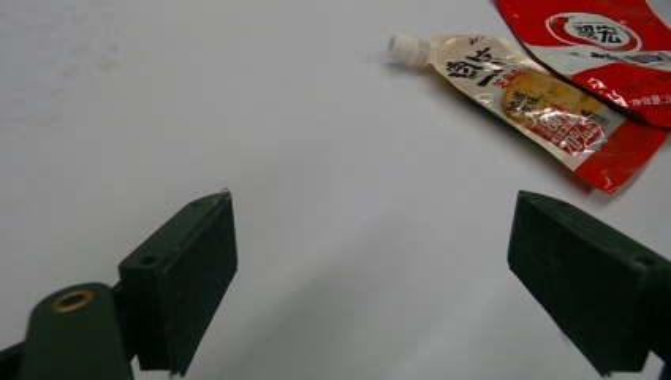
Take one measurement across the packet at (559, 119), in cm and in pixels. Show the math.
True size ≈ 15.3 cm
Edge pixels: (416, 38), (640, 165)
Apparent size = √((640 - 416)² + (165 - 38)²) = 257 px
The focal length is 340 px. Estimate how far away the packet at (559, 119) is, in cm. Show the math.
Depth = focal length × true size / apparent size = 340 × 15.3 / 257 = 20.2 cm
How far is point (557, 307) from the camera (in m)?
0.080
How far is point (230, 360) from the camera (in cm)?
12.6
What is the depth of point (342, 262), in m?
0.154
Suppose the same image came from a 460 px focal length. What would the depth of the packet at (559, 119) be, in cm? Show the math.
Depth = focal length × true size / apparent size = 460 × 15.3 / 257 = 27.4 cm
